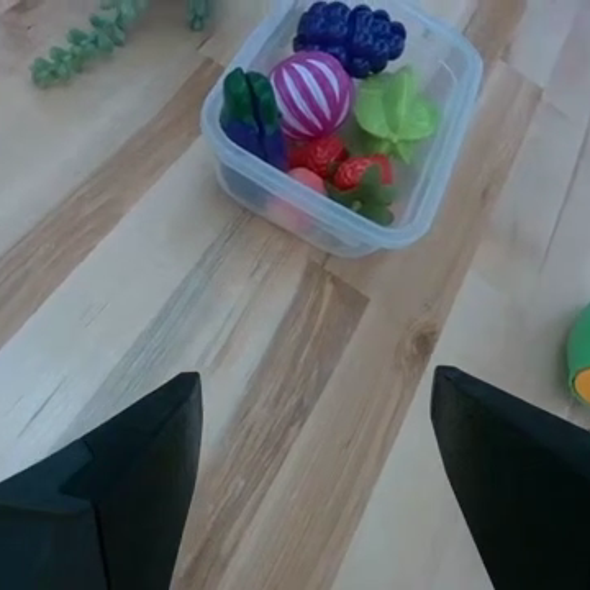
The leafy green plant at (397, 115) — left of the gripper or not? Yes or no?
No

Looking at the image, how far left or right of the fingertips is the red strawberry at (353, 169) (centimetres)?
3.3 right

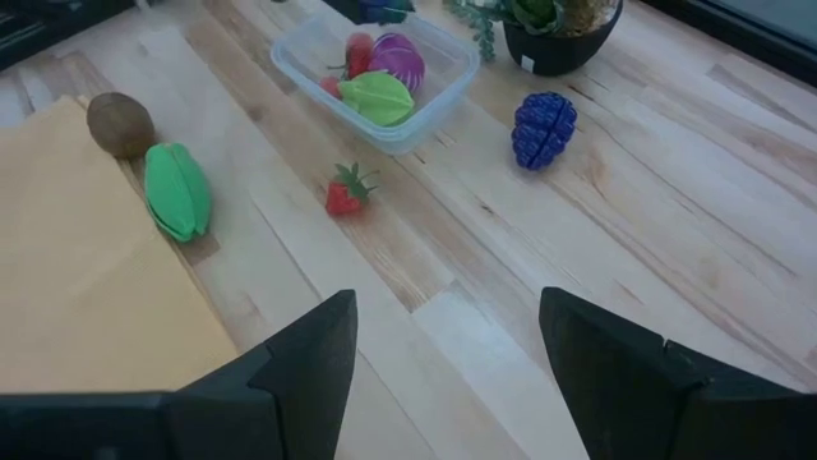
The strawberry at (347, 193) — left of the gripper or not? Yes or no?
Yes

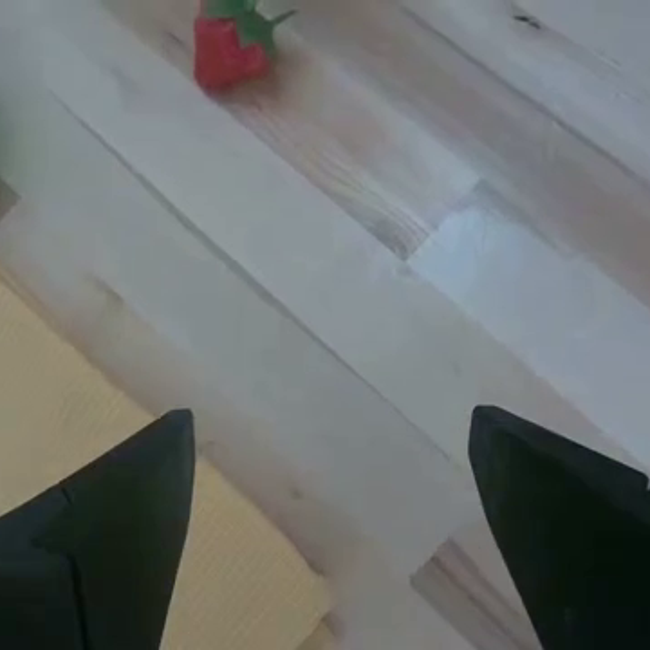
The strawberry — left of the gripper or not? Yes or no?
Yes

